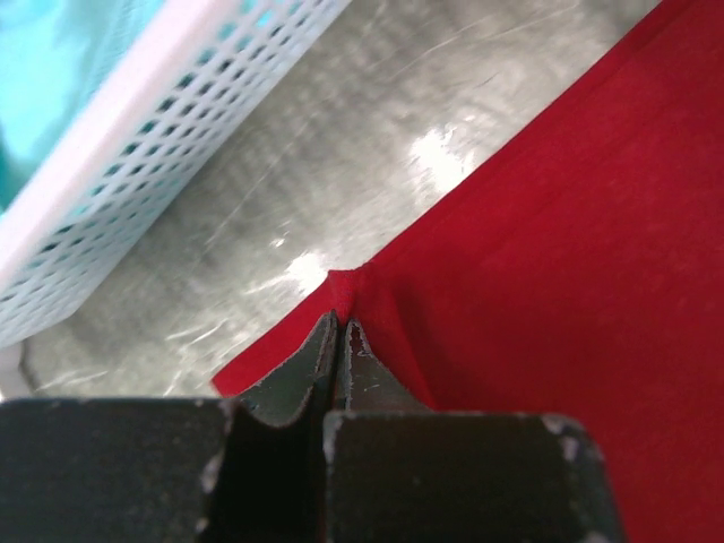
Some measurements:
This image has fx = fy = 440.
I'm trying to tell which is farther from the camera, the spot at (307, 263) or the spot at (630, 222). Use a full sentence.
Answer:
When the spot at (307, 263) and the spot at (630, 222) are compared by camera distance, the farther is the spot at (307, 263).
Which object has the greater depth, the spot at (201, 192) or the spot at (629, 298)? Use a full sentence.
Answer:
Given the spot at (201, 192) and the spot at (629, 298), the farther one from the lens is the spot at (201, 192).
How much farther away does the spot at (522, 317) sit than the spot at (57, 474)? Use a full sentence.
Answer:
The camera's distance to the spot at (522, 317) is greater than its distance to the spot at (57, 474) by 0.161 m.
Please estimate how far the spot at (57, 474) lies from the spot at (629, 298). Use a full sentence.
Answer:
The straight-line distance between the spot at (57, 474) and the spot at (629, 298) is 0.198 m.
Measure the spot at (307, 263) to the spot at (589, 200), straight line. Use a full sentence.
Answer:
From the spot at (307, 263) to the spot at (589, 200) it is 0.129 m.
